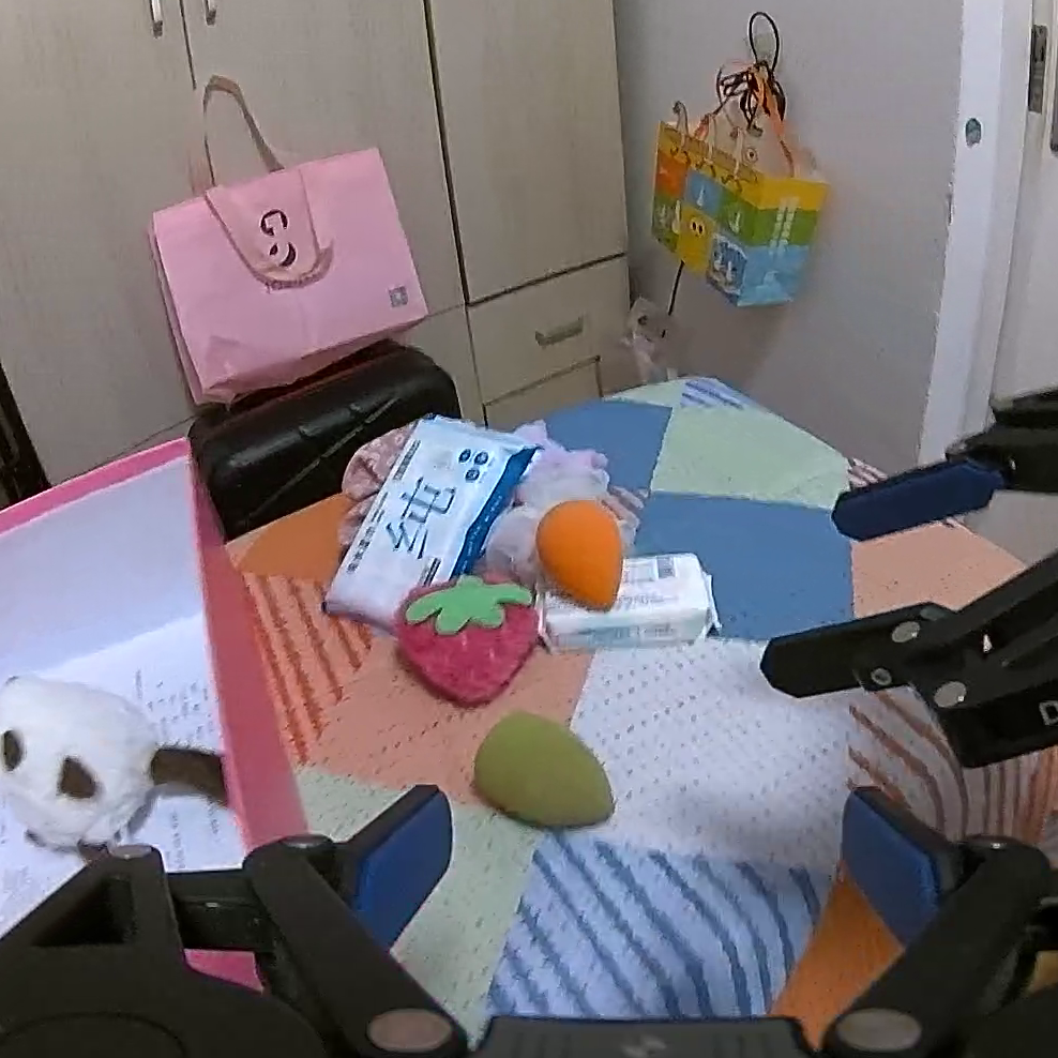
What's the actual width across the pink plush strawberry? 6.3cm.
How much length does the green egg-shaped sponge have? 5.7cm.
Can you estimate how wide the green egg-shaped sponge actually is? 4.1cm.
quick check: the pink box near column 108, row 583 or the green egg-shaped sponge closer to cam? The green egg-shaped sponge.
